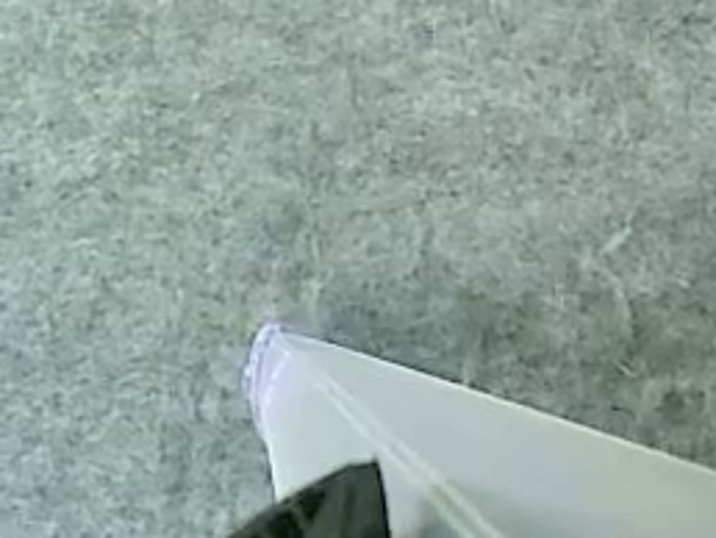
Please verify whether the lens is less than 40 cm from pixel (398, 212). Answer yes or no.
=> yes
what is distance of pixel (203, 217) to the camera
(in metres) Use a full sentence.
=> Pixel (203, 217) appears at a camera distance of 0.276 m.
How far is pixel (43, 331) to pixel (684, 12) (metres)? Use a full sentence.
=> The actual distance between pixel (43, 331) and pixel (684, 12) is close to 0.155 m.
